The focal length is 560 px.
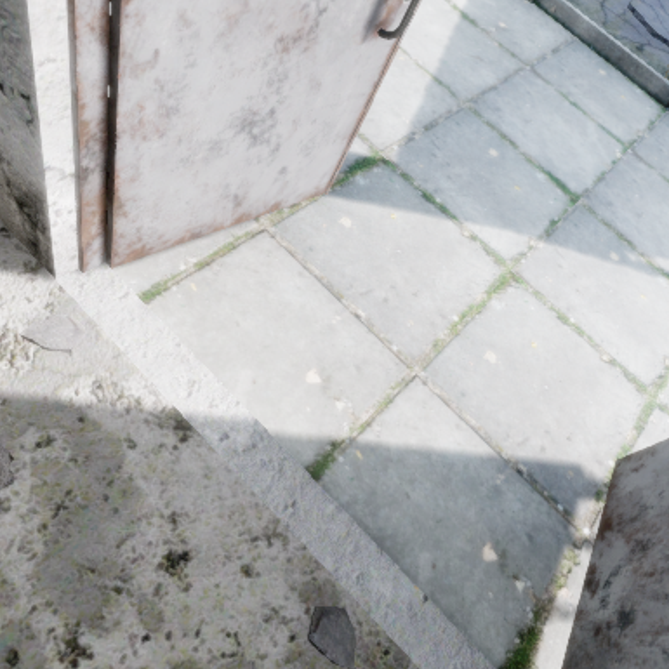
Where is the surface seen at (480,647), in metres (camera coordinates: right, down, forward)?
(0.53, 1.15, 2.03)

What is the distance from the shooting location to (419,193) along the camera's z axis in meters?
3.25

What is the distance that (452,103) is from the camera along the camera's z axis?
12.7 ft

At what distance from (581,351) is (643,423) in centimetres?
46

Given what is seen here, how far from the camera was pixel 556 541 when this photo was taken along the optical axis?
239 centimetres

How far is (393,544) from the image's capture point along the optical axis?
2113 millimetres

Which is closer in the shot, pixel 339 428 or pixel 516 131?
pixel 339 428

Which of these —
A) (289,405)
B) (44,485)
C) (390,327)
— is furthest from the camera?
(390,327)

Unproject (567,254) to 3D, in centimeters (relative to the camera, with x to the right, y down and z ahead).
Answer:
(138, -47, 345)

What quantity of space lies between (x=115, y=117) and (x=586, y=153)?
141 inches

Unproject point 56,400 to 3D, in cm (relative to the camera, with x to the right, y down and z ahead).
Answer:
(-95, 23, 183)

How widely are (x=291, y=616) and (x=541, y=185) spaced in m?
3.09

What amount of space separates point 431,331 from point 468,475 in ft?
2.35

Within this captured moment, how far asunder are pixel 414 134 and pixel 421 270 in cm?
108

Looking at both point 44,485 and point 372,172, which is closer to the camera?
point 44,485

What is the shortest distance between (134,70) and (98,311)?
906 mm

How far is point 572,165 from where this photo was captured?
157 inches

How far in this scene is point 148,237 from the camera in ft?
7.08

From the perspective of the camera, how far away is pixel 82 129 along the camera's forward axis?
1578 millimetres

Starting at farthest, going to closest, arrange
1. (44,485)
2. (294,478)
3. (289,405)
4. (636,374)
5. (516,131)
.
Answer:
(516,131), (636,374), (289,405), (294,478), (44,485)

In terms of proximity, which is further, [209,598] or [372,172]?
[372,172]

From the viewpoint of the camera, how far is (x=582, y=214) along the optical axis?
12.2 ft

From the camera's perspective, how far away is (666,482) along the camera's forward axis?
2209 millimetres
